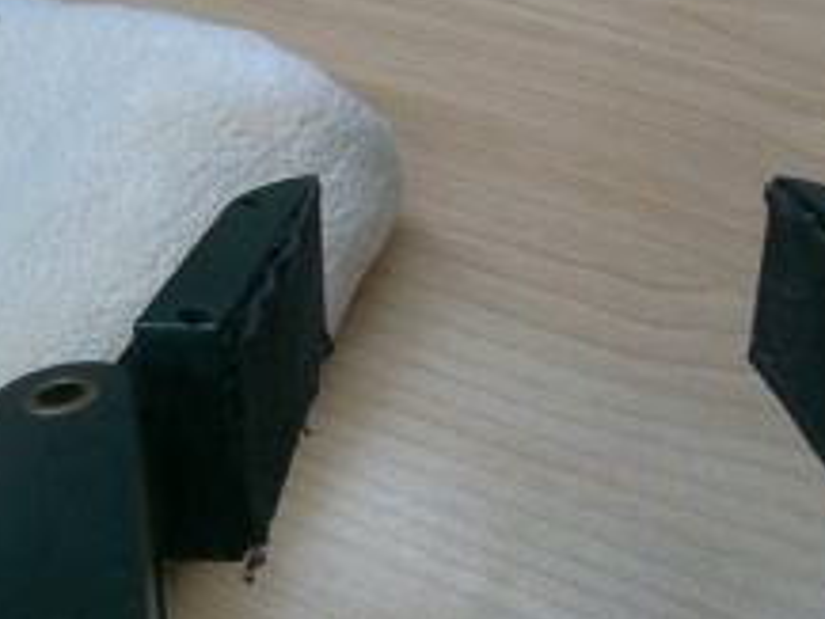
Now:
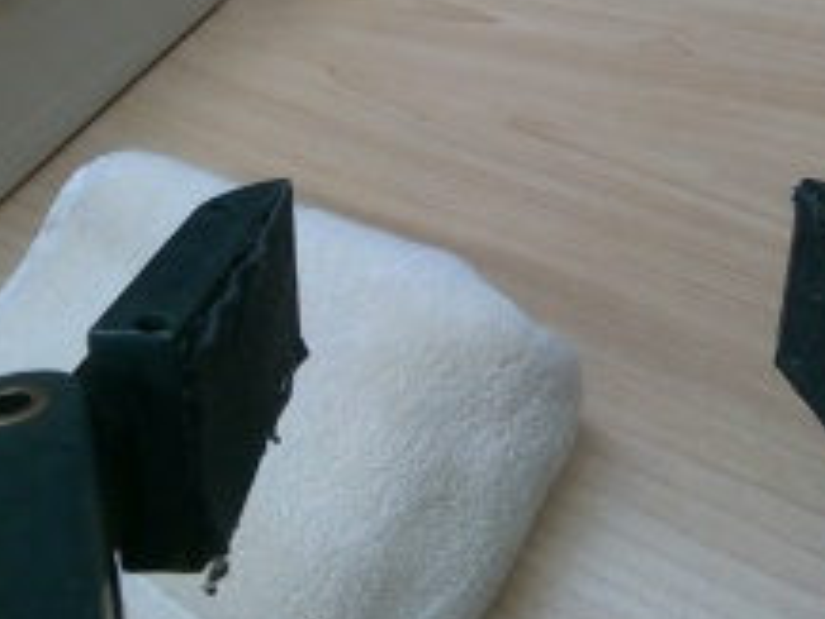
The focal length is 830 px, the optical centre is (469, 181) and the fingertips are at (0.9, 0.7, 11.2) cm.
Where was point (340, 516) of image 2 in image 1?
[108, 276]
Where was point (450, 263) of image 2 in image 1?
[247, 35]
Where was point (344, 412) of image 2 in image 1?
[116, 173]
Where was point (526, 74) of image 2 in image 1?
out of view
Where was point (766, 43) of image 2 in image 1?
out of view
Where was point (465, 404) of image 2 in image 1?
[258, 165]
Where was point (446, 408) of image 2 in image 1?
[236, 168]
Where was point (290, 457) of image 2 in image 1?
[55, 221]
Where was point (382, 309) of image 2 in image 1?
[164, 72]
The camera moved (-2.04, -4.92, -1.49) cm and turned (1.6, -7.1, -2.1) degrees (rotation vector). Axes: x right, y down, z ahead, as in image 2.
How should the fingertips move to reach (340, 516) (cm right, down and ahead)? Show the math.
Match in image 1: (108, 276)
Lens distortion: small
Corrected for the turn = (108, 276) rotated by (-1.6, 7.1, 2.1) degrees = (220, 284)
Disparity in y = 284 − 516 = -232 px
Pixels from centre = 284 − 181 = 103 px
Depth = (focal length × move down − pixels from centre × move ahead) / disparity = (830 × (-4.92) − 103 × (-1.49)) / (-232) = (-4083.6 − (-153.47)) / (-232) = -3930.13 / (-232) = 16.9 cm
Right of the camera = (x − centre x) × depth / focal length = (340 − 469) × 16.9 / 830 = -2.6 cm
Down from the camera = (y − centre y) × depth / focal length = (516 − 181) × 16.9 / 830 = 6.8 cm
Offset = (right, down, depth) − fingertips = (-2.6, 6.8, 16.9) − (0.9, 0.7, 11.2) = (-3.5, 6.1, 5.7) cm
Would the fingertips close on that exact spot? no
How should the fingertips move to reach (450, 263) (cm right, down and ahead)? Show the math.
Match in image 1: (247, 35)
Lens distortion: small
Corrected for the turn = (247, 35) rotated by (-1.6, 7.1, 2.1) degrees = (360, 56)
Disparity in y = 56 − 263 = -207 px
Pixels from centre = 56 − 181 = -125 px
Depth = (focal length × move down − pixels from centre × move ahead) / disparity = (830 × (-4.92) − (-125) × (-1.49)) / (-207) = (-4083.6 − 186.25) / (-207) = -4269.85 / (-207) = 20.6 cm
Right of the camera = (x − centre x) × depth / focal length = (450 − 469) × 20.6 / 830 = -0.5 cm
Down from the camera = (y − centre y) × depth / focal length = (263 − 181) × 20.6 / 830 = 2.0 cm
Offset = (right, down, depth) − fingertips = (-0.5, 2.0, 20.6) − (0.9, 0.7, 11.2) = (-1.4, 1.3, 9.4) cm
Would the fingertips close on that exact spot? no
